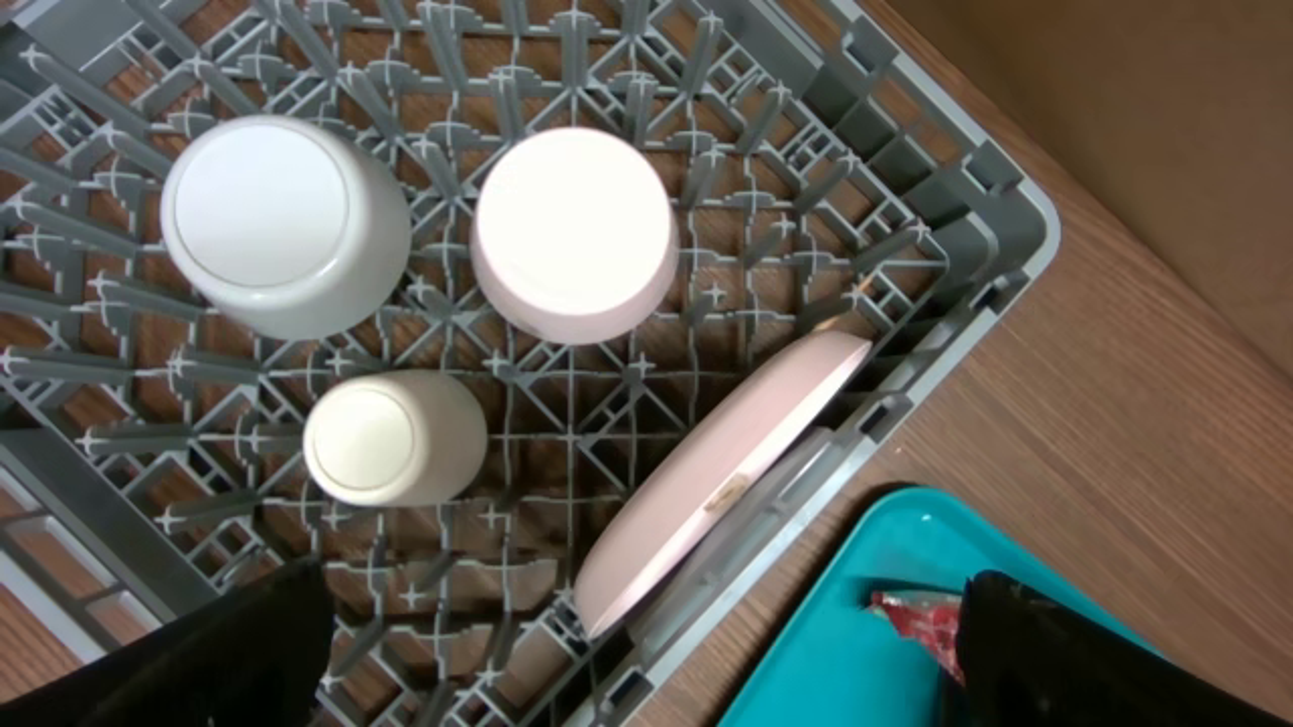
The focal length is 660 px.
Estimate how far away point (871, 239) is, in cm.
43.1
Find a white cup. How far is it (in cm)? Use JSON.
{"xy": [285, 209], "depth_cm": 31.4}
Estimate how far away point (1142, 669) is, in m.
0.065
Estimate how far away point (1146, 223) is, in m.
0.456
